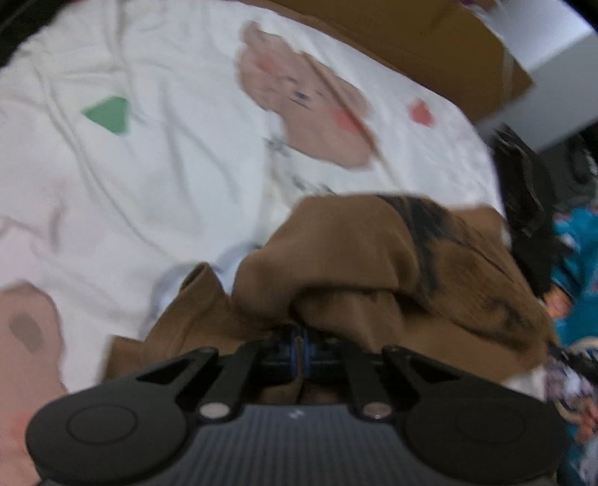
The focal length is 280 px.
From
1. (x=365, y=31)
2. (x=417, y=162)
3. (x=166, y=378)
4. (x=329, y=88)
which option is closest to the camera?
(x=166, y=378)

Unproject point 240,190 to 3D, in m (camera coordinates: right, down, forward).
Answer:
(-0.046, -0.054, 0.212)

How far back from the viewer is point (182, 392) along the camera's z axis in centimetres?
6.3

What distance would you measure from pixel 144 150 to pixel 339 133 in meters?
0.205

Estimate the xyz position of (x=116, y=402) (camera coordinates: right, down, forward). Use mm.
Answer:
(-47, 37, 52)

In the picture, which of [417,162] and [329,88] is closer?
[329,88]

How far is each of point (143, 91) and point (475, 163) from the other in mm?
549

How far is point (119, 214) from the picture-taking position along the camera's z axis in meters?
0.166

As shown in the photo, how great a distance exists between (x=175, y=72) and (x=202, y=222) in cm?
17.6

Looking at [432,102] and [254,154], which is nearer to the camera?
[254,154]

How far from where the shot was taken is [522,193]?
1.246 ft

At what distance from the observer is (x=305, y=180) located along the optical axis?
0.807 ft

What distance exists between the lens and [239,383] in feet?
0.226

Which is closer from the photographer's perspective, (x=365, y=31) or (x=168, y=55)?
(x=168, y=55)

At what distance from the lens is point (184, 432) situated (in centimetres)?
4.8

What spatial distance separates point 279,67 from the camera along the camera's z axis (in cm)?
27.5

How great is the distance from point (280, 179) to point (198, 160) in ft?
0.237

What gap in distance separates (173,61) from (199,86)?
0.053 meters

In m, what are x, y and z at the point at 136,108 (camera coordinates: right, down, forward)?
(-0.147, -0.136, 0.190)

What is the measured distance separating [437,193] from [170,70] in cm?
37.1

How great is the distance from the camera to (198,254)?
0.185 meters

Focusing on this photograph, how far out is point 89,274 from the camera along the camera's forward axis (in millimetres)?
147

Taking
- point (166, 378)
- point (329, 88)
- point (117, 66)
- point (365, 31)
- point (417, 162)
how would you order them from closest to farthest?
point (166, 378) → point (117, 66) → point (329, 88) → point (417, 162) → point (365, 31)
